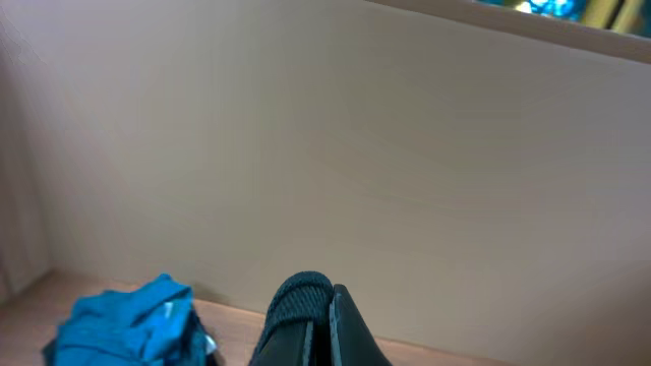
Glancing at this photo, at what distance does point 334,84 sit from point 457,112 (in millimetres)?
221

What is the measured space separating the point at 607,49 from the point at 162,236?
930mm

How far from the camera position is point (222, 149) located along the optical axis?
2.149 feet

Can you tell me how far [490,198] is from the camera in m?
0.647

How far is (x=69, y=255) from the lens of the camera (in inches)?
32.67

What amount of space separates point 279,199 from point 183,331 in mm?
340

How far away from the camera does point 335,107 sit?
1.951 ft

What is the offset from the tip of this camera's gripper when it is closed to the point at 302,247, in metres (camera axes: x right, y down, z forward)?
(-0.052, 0.110, 0.651)

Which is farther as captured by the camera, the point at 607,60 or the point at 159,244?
the point at 159,244

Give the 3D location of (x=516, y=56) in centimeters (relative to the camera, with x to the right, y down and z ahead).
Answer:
(30.7, -20.6, 52.8)

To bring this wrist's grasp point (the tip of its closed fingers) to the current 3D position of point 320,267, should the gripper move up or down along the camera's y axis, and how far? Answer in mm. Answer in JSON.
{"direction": "down", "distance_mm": 162}

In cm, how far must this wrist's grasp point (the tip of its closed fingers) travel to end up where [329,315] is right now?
1.8

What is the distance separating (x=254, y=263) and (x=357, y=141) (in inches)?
15.27

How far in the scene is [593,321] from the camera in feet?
2.500

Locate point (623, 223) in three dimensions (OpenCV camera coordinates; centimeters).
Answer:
(58.4, 7.8, 64.3)

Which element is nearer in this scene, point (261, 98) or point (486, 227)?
point (261, 98)

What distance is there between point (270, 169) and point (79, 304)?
476mm

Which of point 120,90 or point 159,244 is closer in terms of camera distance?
point 120,90

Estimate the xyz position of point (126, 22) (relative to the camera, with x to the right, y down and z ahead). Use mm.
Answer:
(-345, -278, 564)

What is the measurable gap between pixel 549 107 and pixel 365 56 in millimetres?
327

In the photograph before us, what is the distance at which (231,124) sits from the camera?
0.628 m

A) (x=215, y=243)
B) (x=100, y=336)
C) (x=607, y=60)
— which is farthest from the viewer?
(x=215, y=243)

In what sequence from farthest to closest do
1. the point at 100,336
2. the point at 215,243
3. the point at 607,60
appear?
the point at 215,243 → the point at 100,336 → the point at 607,60

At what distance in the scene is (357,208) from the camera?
27.06 inches

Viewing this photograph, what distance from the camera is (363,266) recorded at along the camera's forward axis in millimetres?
754

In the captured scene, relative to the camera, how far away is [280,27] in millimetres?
544

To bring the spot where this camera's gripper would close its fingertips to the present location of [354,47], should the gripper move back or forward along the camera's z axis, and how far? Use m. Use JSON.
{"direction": "forward", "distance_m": 0.450}
